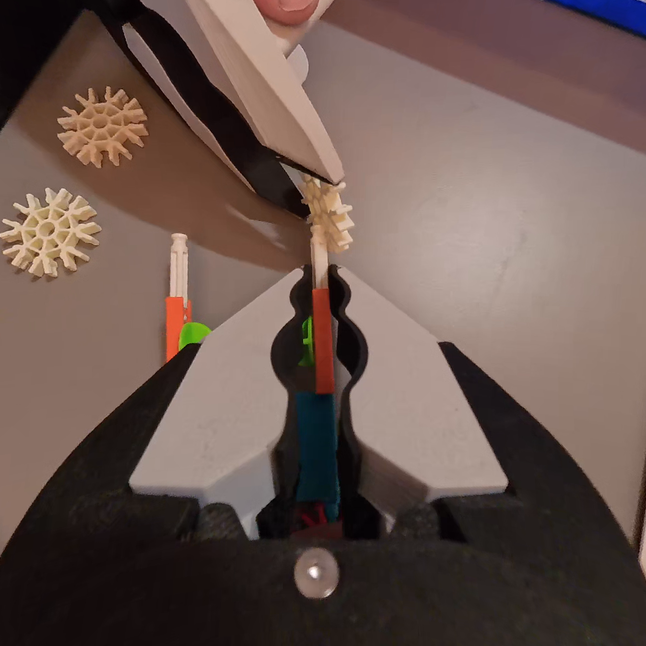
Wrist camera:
**Question:** At what distance from the camera does the spot at <212, 457> appear in inches? Reply in plain English.
**Answer:** Maybe 2.7 inches.

**Question:** What distance is the spot at <330, 52> from the camera at in inches? Reply in plain English.
**Answer:** Maybe 7.2 inches.

**Question:** Order the spot at <238, 171> and the spot at <240, 57> by distance to the camera: which is closest? Reply in plain English.
**Answer:** The spot at <240, 57> is closer.

**Question:** Tell me the distance from the viewpoint to the spot at <487, 274>. Use inches. Reply in plain English.
**Answer:** The depth is 6.5 inches.

**Question:** Find the distance between the spot at <429, 183> and the camera. Use inches. Reply in plain English.
**Answer:** The depth is 6.8 inches.

**Question:** I want to know how far the spot at <607, 336> is from the camera. Use inches. Reply in plain English.
**Answer:** Maybe 6.4 inches.

